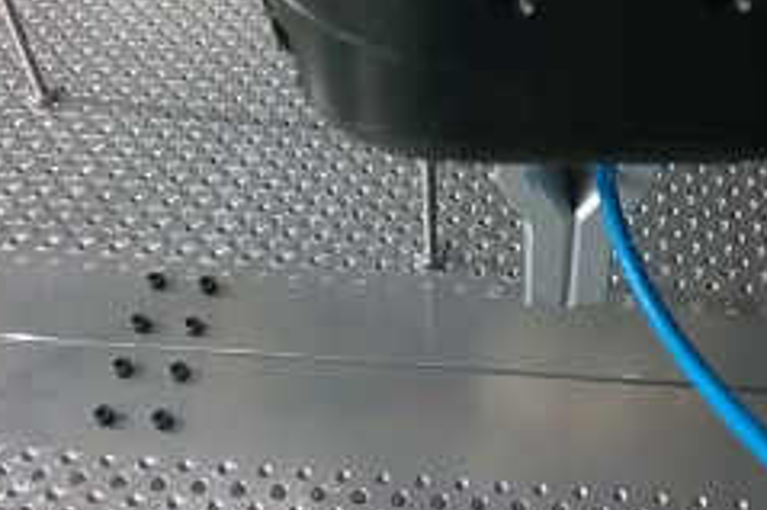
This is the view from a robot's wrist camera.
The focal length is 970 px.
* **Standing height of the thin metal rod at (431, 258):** 2.7 inches
